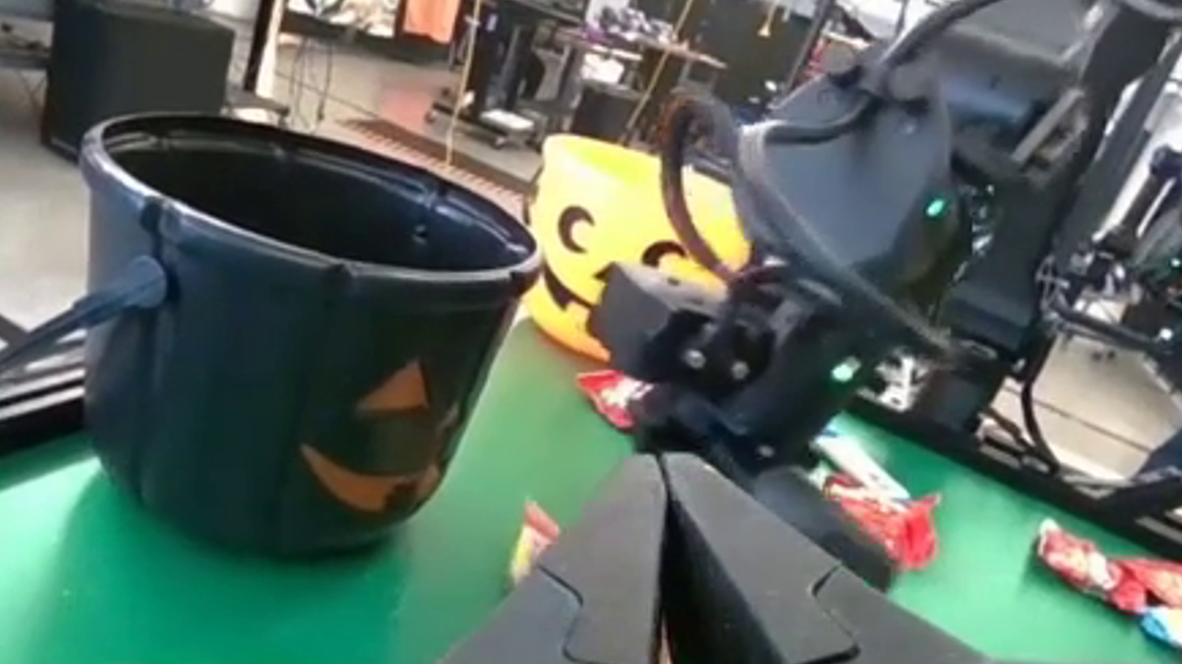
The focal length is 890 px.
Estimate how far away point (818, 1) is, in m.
4.312
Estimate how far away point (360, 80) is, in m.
4.488
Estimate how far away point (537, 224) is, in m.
0.648
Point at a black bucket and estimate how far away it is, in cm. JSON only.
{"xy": [311, 278], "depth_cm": 26.8}
